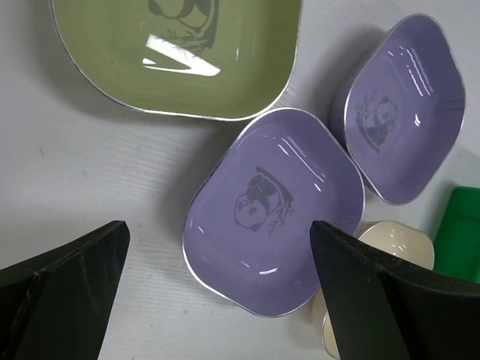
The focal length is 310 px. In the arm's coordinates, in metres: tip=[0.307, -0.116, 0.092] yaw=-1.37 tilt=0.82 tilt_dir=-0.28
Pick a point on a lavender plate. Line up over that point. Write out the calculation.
Lavender plate: at (286, 176)
Where the gripper would land: (171, 197)
Offset right in the image ≈ 0.099 m
Offset up in the image ≈ 0.009 m
Image right, in the arm's axes = (cos(yaw), sin(yaw)) = (cos(-1.37), sin(-1.37)) = (0.199, -0.980)
Image up, in the arm's axes = (-sin(yaw), cos(yaw)) = (0.980, 0.199)
Move = offset right × image right + offset up × image up = 0.099 × (0.199, -0.980) + 0.009 × (0.980, 0.199) = (0.029, -0.095) m
New position = tip + move = (0.307, -0.116) + (0.029, -0.095) = (0.336, -0.211) m
Length of the move = √(0.029² + (-0.095)²) = 0.099 m
Lined up to begin with (within 0.02 m)? 0.099 ≥ 0.02, so no
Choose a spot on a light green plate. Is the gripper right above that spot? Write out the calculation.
Light green plate: at (195, 58)
Where the gripper would land: (171, 197)
Offset right in the image ≈ 0.018 m
Offset up in the image ≈ 0.095 m
Image right, in the arm's axes = (cos(yaw), sin(yaw)) = (cos(-1.37), sin(-1.37)) = (0.199, -0.980)
Image up, in the arm's axes = (-sin(yaw), cos(yaw)) = (0.980, 0.199)
Move = offset right × image right + offset up × image up = 0.018 × (0.199, -0.980) + 0.095 × (0.980, 0.199) = (0.097, 0.001) m
New position = tip + move = (0.307, -0.116) + (0.097, 0.001) = (0.404, -0.115) m
Length of the move = √(0.097² + 0.001²) = 0.097 m
Lined up (within 0.02 m)? 0.097 ≥ 0.02, so no
